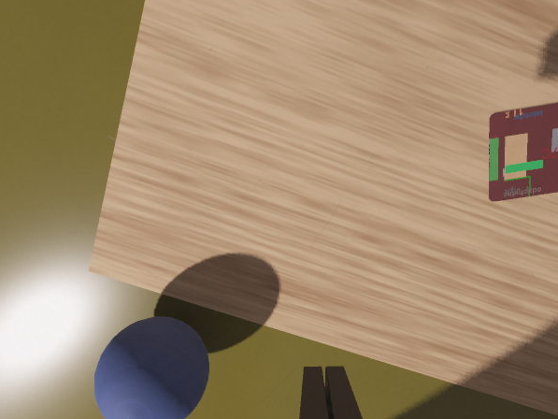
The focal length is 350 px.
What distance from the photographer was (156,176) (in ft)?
0.717

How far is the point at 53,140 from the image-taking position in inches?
8.51

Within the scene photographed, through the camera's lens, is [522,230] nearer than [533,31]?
No

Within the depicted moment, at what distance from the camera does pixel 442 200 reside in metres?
0.218

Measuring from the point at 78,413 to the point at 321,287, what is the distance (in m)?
0.218

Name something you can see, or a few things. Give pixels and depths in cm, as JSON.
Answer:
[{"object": "card", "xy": [536, 151], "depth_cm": 20.7}, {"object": "ball", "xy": [151, 376], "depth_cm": 19.0}]

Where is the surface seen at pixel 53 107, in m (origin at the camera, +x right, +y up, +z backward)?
(-0.133, 0.060, -0.211)

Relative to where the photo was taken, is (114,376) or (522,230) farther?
(522,230)

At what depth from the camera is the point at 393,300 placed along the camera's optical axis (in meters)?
0.239

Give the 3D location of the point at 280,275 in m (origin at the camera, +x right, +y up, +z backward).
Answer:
(0.001, -0.044, -0.236)

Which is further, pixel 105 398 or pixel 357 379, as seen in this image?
pixel 357 379

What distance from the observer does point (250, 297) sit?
0.241 metres

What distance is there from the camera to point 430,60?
0.196 metres

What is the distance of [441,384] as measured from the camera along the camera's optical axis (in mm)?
261

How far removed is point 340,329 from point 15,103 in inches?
9.85

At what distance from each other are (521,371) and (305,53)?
0.269m

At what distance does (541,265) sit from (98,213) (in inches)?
11.53

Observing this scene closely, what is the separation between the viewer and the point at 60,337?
0.841ft
